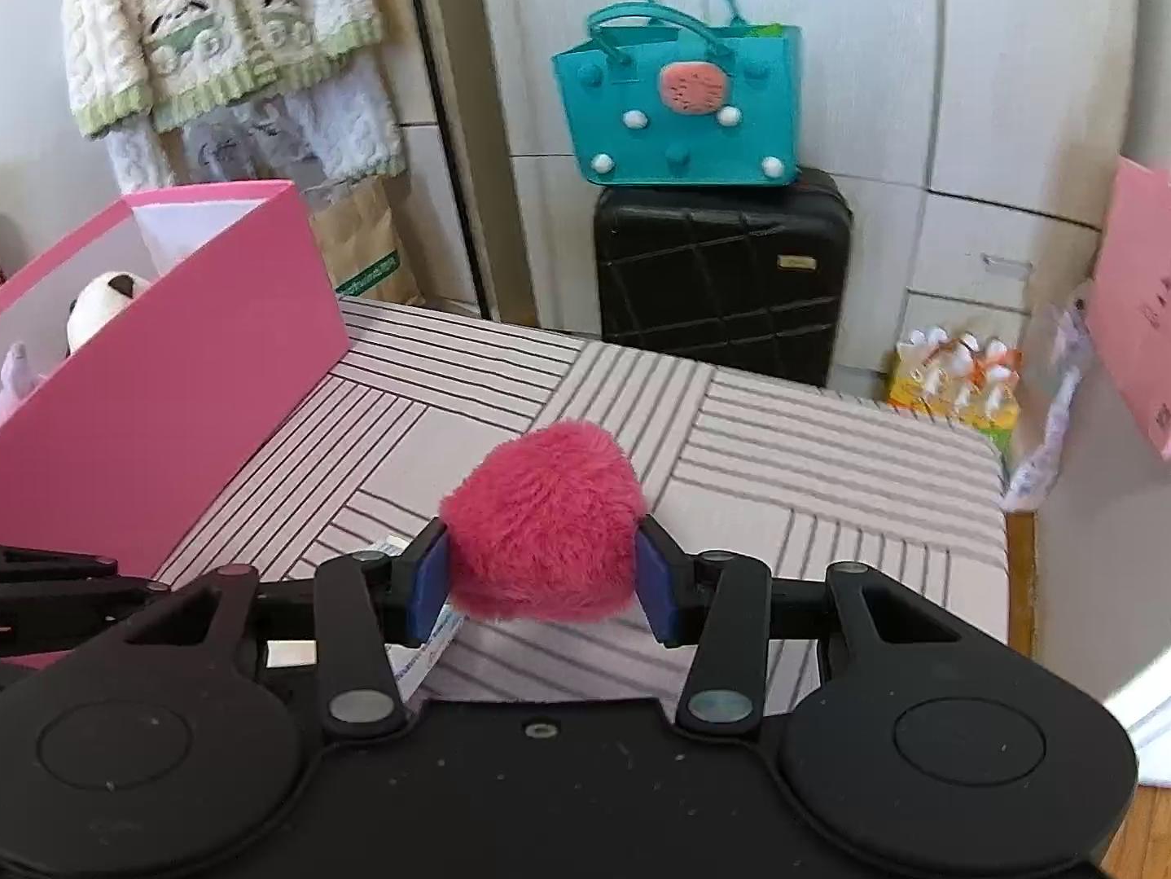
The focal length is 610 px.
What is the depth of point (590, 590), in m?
0.133
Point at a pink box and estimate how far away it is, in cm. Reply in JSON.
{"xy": [138, 427], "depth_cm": 22.1}
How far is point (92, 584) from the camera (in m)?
0.138
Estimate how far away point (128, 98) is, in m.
0.660
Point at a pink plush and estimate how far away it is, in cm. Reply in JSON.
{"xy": [541, 522], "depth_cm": 13.6}
